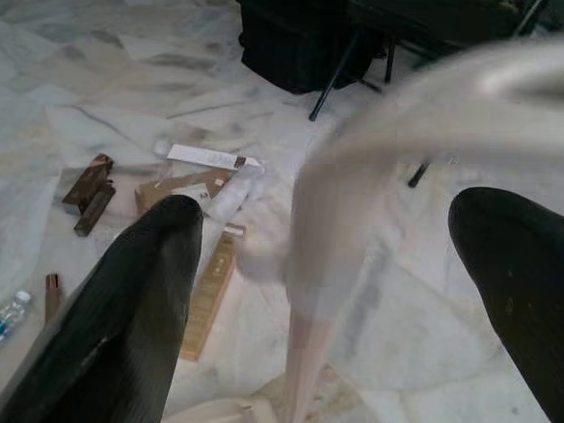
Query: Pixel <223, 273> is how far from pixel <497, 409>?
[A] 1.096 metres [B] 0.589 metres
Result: [B]
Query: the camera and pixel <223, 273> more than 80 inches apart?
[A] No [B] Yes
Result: [A]
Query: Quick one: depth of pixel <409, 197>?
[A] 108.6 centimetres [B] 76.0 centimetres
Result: [A]
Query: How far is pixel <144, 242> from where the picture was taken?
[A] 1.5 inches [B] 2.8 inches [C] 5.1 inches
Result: [B]
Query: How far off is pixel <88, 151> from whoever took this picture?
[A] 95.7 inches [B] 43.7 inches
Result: [B]
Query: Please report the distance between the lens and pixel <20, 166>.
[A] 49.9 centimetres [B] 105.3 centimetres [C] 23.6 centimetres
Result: [B]
